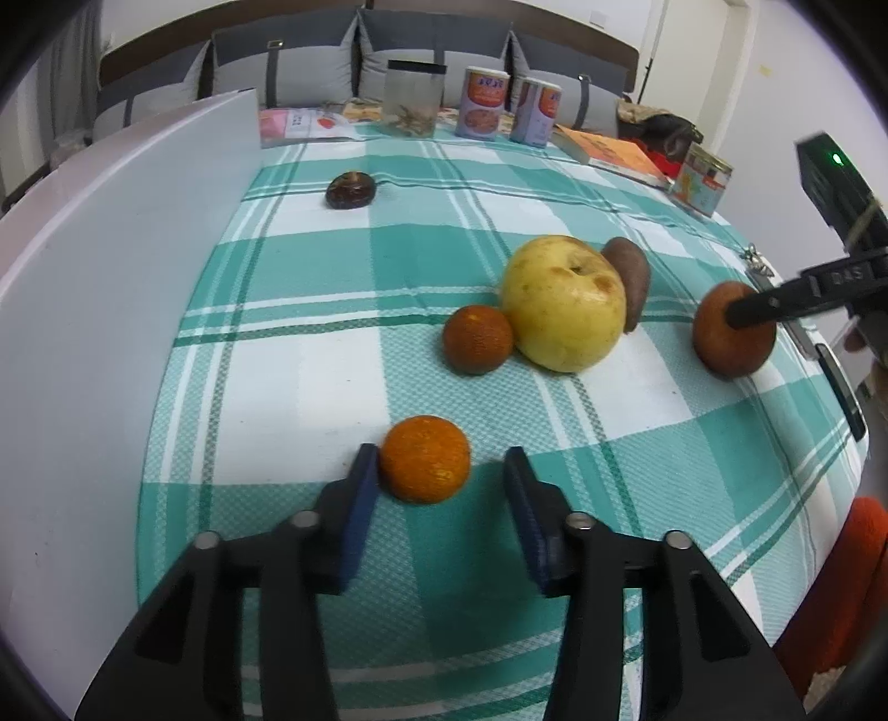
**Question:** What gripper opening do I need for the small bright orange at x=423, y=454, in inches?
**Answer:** Maybe 1.2 in.

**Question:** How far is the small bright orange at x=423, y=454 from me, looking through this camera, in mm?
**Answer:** Maybe 108 mm.

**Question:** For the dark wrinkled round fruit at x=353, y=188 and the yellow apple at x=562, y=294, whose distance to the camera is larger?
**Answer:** The dark wrinkled round fruit is further.

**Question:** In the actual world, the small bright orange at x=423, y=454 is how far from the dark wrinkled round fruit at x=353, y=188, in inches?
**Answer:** It's about 8.6 in.

